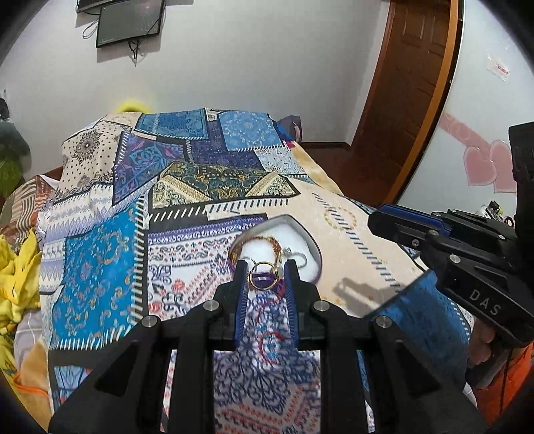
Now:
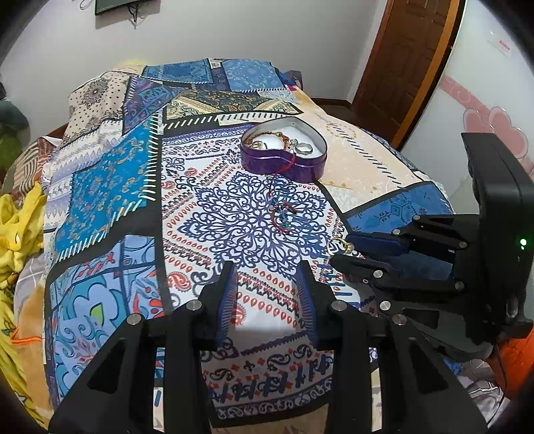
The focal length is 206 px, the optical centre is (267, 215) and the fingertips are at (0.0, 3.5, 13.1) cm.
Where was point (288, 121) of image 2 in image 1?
[282, 218]
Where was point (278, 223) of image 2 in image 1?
[265, 351]
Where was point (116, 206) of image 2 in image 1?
[108, 323]
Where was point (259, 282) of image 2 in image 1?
[245, 417]
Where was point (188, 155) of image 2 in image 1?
[175, 260]
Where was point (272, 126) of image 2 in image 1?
[264, 226]
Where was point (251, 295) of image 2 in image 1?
[238, 427]
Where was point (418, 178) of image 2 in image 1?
[418, 269]
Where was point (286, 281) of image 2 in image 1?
[269, 413]
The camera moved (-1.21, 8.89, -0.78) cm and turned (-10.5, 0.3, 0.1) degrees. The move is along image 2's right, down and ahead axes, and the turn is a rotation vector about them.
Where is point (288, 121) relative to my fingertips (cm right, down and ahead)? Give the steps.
Same point in image 1: (282, 218)
Lens distortion: too large to triangulate
Estimated depth ~ 26.1 cm
Right of the camera ~ 2.9 cm
Down from the camera ~ -12.9 cm
From the fingertips = (right, down, depth) - fingertips = (2.9, -12.9, 26.1) - (0.0, 3.5, 13.1) = (2.9, -16.4, 13.0) cm
Would closing now pinch that exact spot? no
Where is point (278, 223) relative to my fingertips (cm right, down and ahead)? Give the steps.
Same point in image 1: (265, 351)
Lens distortion: too large to triangulate
Estimated depth ~ 19.0 cm
Right of the camera = (x - centre x) * depth / focal length = (278 - 267) * 19.0 / 206 = 1.0 cm
Down from the camera = (y - centre y) * depth / focal length = (223 - 215) * 19.0 / 206 = 0.7 cm
From the fingertips = (right, down, depth) - fingertips = (1.0, 0.7, 19.0) - (0.0, 3.5, 13.1) = (1.0, -2.8, 5.9) cm
Would closing now pinch that exact spot? no
